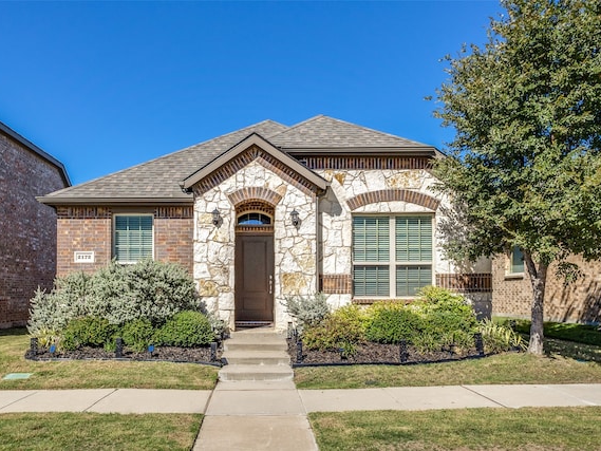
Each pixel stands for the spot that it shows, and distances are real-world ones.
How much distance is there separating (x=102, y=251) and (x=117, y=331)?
297cm

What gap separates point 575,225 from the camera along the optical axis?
7534 millimetres

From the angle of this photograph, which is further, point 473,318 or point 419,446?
point 473,318

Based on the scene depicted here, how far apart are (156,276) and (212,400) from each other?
12.7 ft

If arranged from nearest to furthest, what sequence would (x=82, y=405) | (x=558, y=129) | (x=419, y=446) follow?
1. (x=419, y=446)
2. (x=82, y=405)
3. (x=558, y=129)

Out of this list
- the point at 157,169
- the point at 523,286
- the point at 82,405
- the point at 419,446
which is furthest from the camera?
the point at 523,286

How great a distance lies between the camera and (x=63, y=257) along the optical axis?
1118 centimetres

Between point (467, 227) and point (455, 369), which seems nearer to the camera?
point (455, 369)

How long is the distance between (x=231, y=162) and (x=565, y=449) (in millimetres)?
8249

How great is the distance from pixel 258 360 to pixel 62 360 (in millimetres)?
3714

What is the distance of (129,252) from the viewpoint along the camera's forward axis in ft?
37.3

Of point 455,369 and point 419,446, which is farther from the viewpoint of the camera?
point 455,369

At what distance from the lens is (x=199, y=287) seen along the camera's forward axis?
33.5ft

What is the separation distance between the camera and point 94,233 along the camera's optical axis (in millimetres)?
11235

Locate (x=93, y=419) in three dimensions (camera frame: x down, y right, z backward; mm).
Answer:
(2428, -2588, -5444)

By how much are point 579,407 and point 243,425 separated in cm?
460

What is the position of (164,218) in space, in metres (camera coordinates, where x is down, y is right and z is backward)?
(-0.19, -3.52, -11.29)

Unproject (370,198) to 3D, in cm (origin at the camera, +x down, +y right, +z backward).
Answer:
(-68, 173, -1101)

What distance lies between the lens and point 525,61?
333 inches

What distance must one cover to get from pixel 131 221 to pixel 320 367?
6.37 meters

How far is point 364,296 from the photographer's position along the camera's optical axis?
11.0 meters

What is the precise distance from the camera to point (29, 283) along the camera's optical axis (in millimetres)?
16692

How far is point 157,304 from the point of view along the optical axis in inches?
366
